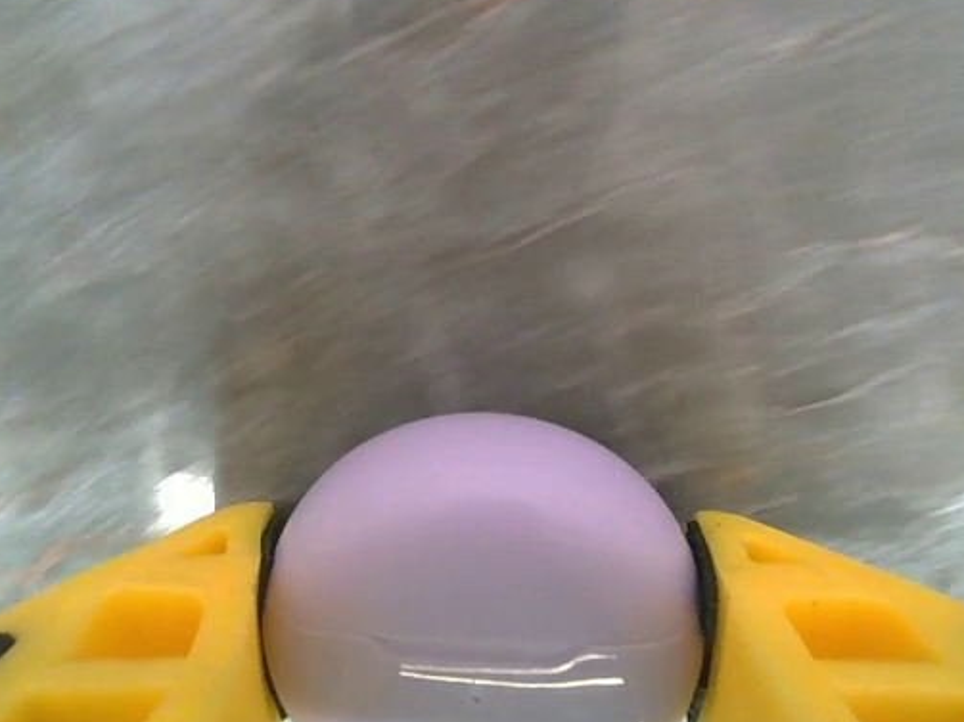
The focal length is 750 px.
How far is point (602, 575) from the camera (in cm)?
7.3
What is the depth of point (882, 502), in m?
0.10
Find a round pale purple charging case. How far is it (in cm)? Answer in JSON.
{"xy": [482, 518], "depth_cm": 7.3}
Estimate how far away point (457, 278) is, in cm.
8.7
